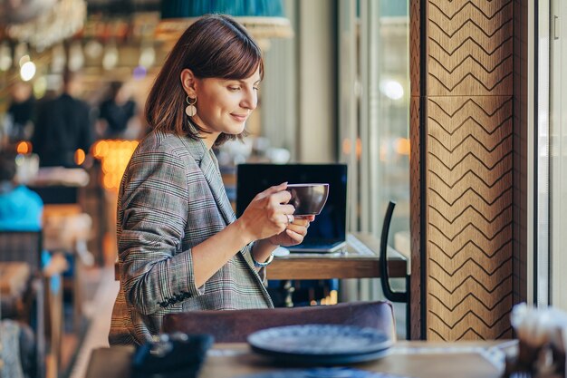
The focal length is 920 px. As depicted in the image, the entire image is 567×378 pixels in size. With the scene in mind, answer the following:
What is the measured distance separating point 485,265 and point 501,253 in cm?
5

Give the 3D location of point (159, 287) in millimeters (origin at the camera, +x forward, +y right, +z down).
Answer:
(1938, -262, 209)

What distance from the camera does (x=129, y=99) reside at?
13375mm

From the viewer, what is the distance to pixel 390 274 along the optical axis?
2975 mm

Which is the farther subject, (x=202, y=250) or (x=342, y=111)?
(x=342, y=111)

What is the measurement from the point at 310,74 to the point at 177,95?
381 centimetres

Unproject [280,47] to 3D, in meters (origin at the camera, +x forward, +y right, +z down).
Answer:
(8.95, -0.03, -1.38)

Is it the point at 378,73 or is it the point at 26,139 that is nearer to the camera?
the point at 378,73

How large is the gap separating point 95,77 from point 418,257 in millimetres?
15286

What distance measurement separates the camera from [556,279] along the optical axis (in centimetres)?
233

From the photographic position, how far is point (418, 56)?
8.50 feet

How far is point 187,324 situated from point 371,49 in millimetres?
3038

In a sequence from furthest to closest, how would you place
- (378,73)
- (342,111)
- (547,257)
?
(342,111) > (378,73) > (547,257)

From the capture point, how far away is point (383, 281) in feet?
9.30

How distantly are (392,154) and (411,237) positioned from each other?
1249 millimetres

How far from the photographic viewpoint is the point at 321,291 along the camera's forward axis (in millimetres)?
3498

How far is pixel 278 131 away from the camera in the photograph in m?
9.91

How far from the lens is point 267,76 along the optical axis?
10.6 meters

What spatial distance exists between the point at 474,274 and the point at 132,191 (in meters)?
1.08

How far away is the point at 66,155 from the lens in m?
9.89

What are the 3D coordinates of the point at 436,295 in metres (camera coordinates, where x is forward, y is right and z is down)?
(2.59, 0.43, 0.30)

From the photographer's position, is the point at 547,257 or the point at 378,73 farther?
the point at 378,73

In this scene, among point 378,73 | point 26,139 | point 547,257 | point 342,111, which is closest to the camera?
point 547,257
